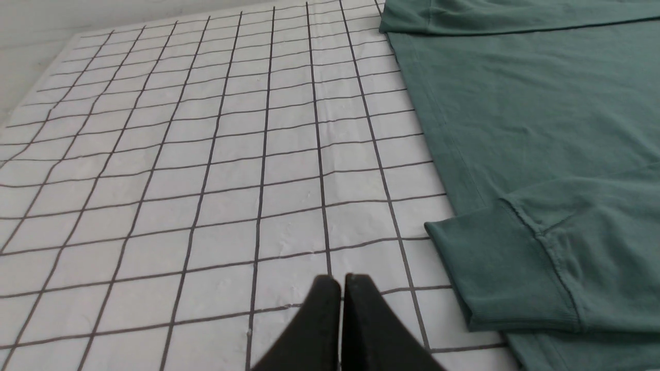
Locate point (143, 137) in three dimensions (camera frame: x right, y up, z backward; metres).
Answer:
(-0.176, 0.051, -0.436)

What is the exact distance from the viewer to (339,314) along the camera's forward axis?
0.095 m

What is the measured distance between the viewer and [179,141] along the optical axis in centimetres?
42.3

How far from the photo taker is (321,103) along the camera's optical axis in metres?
0.446

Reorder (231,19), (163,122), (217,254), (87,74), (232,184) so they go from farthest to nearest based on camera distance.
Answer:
(231,19) > (87,74) > (163,122) > (232,184) > (217,254)

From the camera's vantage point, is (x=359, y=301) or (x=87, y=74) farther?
(x=87, y=74)

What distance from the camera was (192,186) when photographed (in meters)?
0.371

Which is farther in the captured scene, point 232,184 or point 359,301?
point 232,184

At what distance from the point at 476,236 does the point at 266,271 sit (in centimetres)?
13.3

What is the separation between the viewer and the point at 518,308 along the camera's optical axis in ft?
0.799

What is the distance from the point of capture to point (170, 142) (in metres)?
0.423

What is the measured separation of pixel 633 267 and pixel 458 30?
1.141ft

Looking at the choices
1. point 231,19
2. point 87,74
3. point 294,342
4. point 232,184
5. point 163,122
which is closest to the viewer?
point 294,342

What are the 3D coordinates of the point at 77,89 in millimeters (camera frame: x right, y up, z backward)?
(-287, 115, -528)

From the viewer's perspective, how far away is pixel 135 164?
40.3 cm

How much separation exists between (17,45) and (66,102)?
23.9cm

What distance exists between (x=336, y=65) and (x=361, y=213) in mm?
233

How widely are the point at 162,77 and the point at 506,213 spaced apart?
1.338 ft

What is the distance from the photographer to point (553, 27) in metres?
0.493

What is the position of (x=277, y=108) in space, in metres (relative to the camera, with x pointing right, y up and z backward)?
(-0.053, 0.079, -0.448)

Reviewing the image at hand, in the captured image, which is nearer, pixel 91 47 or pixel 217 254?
pixel 217 254

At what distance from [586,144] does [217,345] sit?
0.974 feet

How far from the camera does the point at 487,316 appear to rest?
0.243 metres
